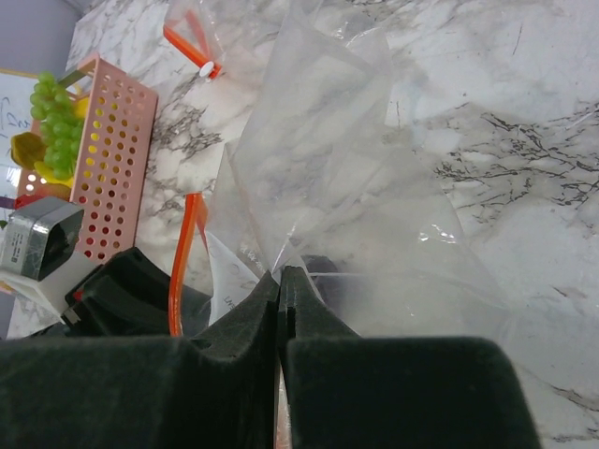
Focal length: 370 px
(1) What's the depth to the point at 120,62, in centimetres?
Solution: 58.9 centimetres
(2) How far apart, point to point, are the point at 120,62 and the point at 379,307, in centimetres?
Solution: 58.1 centimetres
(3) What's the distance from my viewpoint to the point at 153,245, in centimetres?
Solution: 43.4 centimetres
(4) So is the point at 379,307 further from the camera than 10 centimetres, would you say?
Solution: yes
